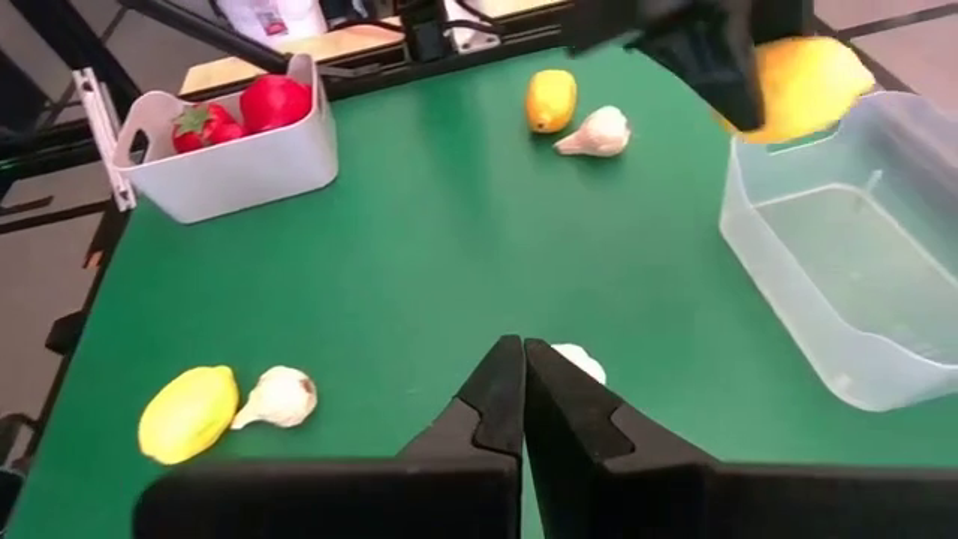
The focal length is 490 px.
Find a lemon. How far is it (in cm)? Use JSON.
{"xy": [816, 80], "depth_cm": 22.2}
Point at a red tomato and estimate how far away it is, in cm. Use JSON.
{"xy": [277, 98], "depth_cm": 43.6}
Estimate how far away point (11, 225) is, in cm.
196.6
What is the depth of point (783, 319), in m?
0.336
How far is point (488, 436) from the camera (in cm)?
6.3
